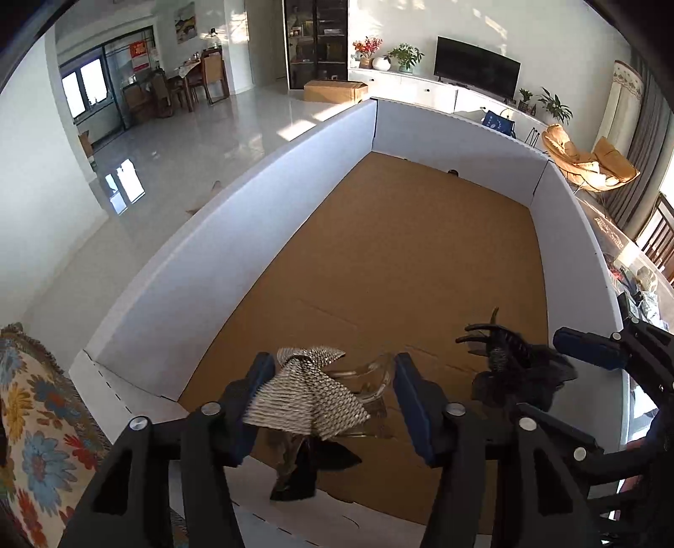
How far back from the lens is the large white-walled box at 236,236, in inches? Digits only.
7.2

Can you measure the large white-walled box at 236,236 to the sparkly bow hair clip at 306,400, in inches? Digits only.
5.5

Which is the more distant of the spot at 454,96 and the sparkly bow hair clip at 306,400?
spot at 454,96

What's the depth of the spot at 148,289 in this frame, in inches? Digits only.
4.8

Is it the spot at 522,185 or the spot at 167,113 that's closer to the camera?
spot at 522,185

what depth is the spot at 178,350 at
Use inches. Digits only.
6.3

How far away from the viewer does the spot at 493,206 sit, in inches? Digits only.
12.4

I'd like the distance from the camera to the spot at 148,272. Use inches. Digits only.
4.9

